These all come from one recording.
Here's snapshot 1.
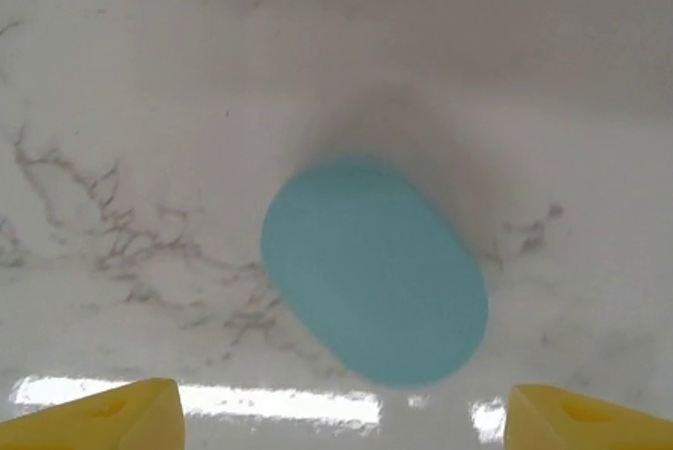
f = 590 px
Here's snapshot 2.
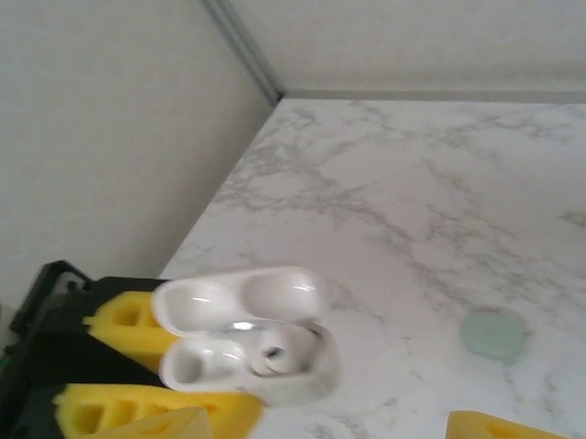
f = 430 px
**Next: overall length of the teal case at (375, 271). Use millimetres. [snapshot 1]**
I'd put the teal case at (375, 271) at 59 mm.

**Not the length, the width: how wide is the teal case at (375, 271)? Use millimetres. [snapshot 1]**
It's about 41 mm across.

